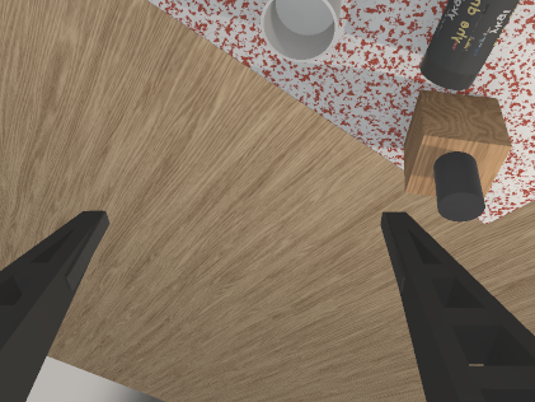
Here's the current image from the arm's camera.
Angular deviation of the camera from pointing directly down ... 51°
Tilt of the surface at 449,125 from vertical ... 0°
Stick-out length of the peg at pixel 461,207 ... 5 cm
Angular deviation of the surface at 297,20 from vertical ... 90°
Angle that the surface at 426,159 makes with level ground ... 1°
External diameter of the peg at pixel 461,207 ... 3 cm
